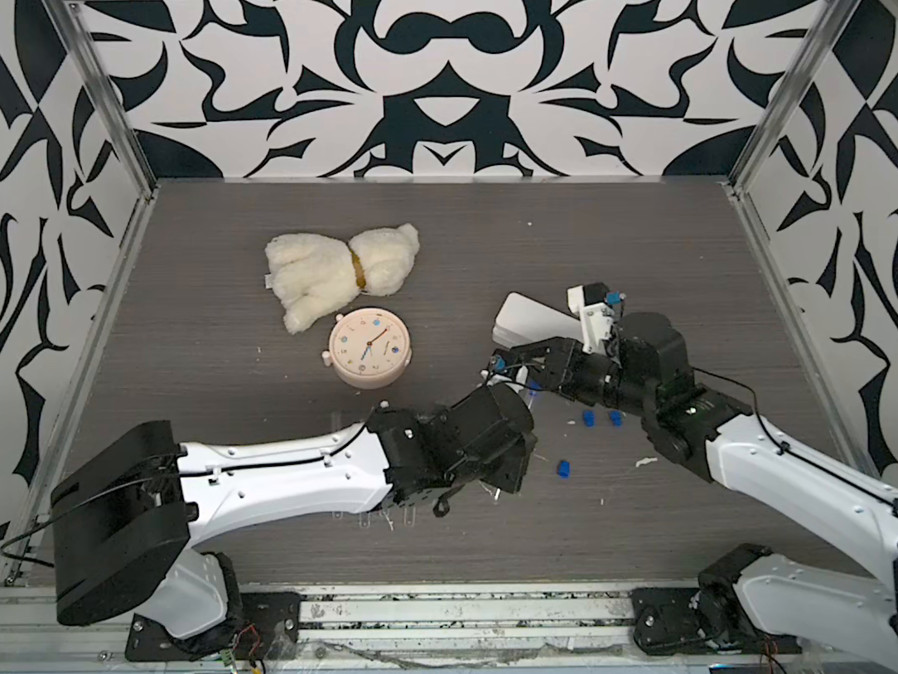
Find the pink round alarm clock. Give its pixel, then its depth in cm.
(369, 346), 96.7 cm
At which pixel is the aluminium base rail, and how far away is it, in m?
(555, 632), 0.756 m
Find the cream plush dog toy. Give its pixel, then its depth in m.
(311, 275), 0.964 m
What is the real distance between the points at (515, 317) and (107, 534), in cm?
66.4
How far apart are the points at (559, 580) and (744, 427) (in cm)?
34.6
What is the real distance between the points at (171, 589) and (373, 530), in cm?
34.6
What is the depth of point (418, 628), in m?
0.767
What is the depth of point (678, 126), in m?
1.186
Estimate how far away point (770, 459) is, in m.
0.552
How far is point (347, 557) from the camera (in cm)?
80.9
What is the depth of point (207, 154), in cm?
122.2
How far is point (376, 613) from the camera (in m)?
0.768
